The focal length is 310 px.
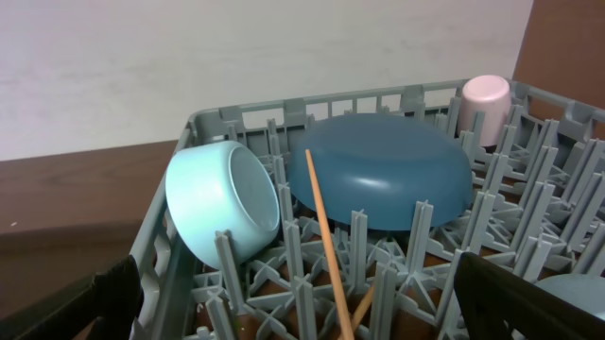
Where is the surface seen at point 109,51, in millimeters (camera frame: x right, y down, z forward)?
(-322, -198, 514)

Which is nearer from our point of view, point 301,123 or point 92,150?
point 301,123

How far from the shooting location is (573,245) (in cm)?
28.9

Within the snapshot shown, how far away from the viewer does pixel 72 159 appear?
56.3 centimetres

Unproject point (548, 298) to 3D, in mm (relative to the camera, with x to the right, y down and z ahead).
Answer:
(52, 27, 64)

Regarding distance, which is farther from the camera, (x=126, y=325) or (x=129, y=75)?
(x=129, y=75)

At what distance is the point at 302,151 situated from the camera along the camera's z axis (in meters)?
0.31

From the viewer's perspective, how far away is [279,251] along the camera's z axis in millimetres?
310

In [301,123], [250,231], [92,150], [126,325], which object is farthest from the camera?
[92,150]

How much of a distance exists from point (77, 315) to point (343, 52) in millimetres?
579

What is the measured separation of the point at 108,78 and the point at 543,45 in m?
0.79

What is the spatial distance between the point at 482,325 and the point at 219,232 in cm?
18.5

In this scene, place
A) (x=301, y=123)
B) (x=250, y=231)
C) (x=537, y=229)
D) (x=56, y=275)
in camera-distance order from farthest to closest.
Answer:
(x=301, y=123) > (x=56, y=275) > (x=537, y=229) > (x=250, y=231)

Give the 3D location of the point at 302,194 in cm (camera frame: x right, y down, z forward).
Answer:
(0.2, 2.5, 29.5)

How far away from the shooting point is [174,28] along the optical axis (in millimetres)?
512

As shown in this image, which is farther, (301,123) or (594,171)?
(301,123)

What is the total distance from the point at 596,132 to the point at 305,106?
0.36m

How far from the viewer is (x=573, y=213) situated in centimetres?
29.7

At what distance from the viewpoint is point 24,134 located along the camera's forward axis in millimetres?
559

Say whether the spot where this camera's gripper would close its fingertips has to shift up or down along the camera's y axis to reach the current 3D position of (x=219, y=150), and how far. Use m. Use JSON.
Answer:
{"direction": "up", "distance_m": 0.050}

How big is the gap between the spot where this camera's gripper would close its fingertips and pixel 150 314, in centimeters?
15.3

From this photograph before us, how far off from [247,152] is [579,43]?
58.2 centimetres

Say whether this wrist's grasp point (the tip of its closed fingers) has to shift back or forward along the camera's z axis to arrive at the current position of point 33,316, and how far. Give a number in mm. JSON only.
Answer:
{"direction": "back", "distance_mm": 34}

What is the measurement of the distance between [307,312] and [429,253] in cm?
16.2

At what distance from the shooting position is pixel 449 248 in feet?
0.99

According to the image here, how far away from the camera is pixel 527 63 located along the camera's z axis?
602mm

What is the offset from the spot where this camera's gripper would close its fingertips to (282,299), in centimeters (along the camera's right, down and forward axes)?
(-1.5, 7.8, 16.9)
